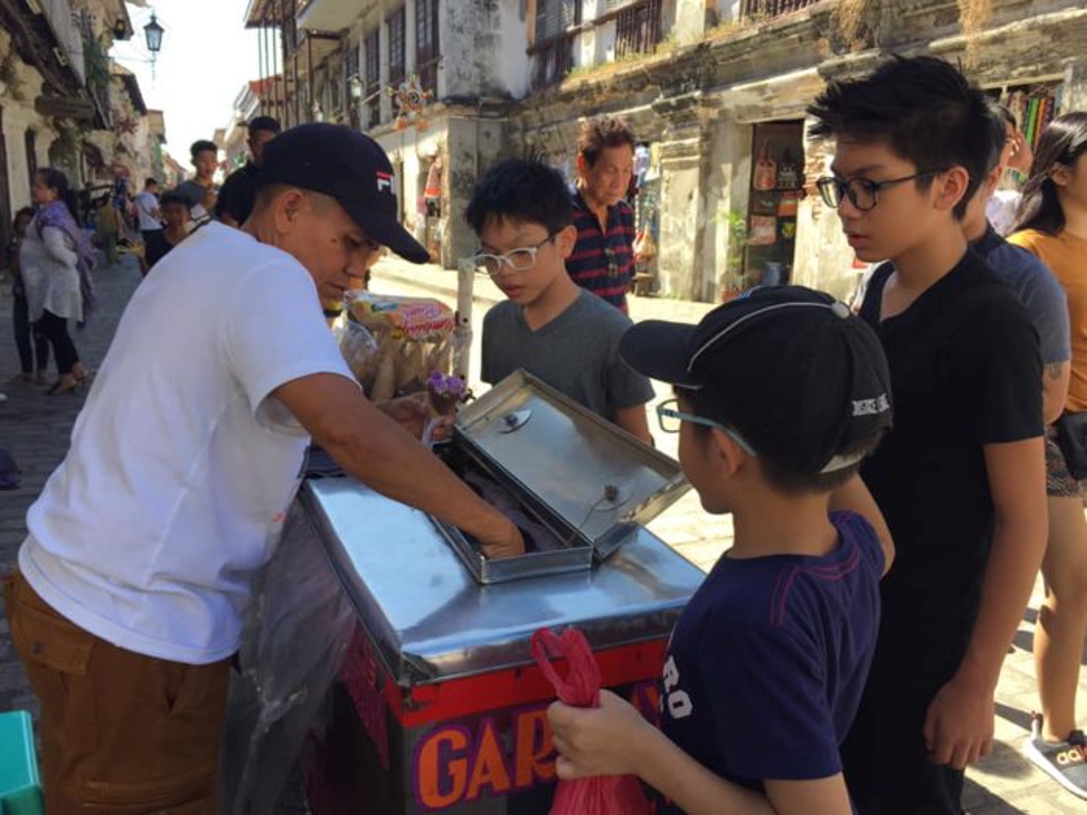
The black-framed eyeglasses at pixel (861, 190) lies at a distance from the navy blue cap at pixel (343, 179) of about 0.65 m.
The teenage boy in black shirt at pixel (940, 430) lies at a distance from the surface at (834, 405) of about 0.39 m.
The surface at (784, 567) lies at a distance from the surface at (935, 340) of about 0.44 m.
